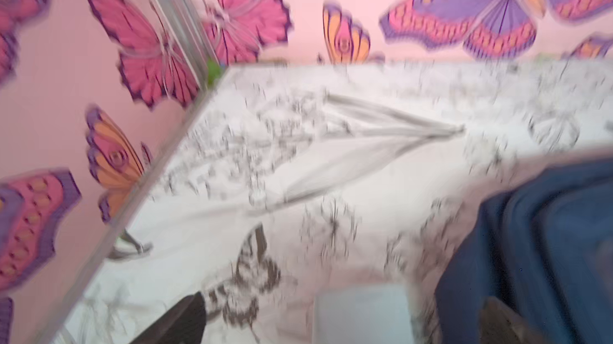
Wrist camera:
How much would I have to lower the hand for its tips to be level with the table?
about 12.4 centimetres

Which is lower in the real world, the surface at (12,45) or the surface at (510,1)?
the surface at (510,1)

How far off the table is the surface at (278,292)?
about 0.0 centimetres

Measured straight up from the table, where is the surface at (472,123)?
about 0.0 centimetres

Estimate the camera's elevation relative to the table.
about 22.8 centimetres

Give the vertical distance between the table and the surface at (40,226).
about 1.8 centimetres

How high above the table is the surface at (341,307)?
about 2.6 centimetres

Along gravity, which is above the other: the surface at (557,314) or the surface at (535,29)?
the surface at (557,314)

